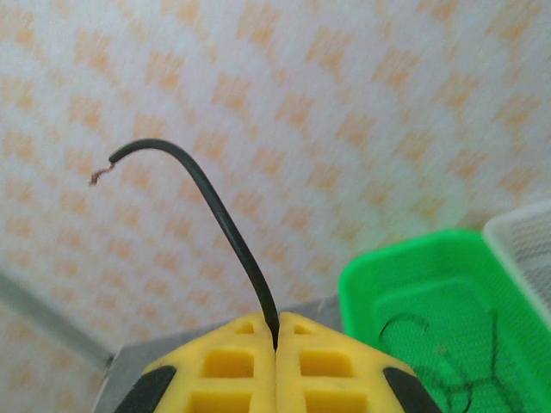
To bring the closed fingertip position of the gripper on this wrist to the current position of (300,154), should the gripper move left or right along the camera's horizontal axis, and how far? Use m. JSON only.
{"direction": "right", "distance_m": 0.034}

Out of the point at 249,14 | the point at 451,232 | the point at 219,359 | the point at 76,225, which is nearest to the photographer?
the point at 219,359

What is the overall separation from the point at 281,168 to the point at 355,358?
48.1 cm

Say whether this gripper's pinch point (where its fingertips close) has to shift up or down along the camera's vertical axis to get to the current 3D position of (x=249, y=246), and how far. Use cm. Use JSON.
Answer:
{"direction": "down", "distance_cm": 4.7}

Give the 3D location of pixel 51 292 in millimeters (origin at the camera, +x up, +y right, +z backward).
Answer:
(-202, -516, -755)

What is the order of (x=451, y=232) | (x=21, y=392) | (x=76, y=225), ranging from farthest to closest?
(x=21, y=392), (x=76, y=225), (x=451, y=232)

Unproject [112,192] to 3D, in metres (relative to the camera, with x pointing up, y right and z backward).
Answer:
(0.020, -0.289, -0.581)

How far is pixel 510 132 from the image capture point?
1.594ft

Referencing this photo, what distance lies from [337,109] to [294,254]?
294 millimetres

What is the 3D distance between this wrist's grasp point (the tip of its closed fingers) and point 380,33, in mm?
426

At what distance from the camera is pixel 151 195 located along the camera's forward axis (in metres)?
0.583

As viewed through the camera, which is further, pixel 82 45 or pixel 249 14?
pixel 82 45

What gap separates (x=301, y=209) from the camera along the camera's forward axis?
587 mm

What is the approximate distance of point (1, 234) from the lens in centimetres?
65.1

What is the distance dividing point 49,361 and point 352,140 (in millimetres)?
830

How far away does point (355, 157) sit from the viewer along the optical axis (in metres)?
0.522

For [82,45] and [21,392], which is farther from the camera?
[21,392]

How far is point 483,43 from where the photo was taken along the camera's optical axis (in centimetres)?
41.8

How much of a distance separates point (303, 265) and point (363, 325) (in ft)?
0.525

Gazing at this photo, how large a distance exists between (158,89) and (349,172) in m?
0.310

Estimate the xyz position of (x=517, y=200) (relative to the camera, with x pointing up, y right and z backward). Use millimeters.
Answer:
(6, 399, -556)

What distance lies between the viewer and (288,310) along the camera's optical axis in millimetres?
736

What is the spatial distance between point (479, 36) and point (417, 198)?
0.249 m

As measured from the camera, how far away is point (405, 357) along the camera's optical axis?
0.550 metres

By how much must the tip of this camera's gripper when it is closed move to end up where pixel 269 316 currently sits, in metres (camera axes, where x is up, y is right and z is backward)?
(0.007, -0.003, 0.009)

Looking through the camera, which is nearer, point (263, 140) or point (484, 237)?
point (263, 140)

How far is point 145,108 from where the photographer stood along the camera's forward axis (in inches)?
19.26
